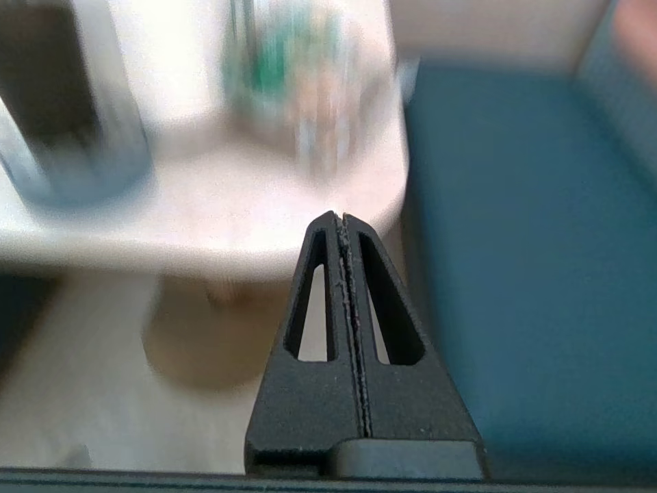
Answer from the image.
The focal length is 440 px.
Which is closer to where the photo was taken from, the surface at (609, 59) or the surface at (39, 133)? the surface at (39, 133)
Which is closer to where the photo was taken from, the surface at (208, 415) or the surface at (590, 315)? the surface at (590, 315)
Which is closer to where the photo was taken from, the surface at (53, 203) or the surface at (330, 164)? the surface at (53, 203)
Estimate the distance from the camera to the surface at (204, 85). Give it in millimetres. 411mm
What's the spatial distance between the surface at (39, 133) and the surface at (204, 85) in millimetres? 153mm
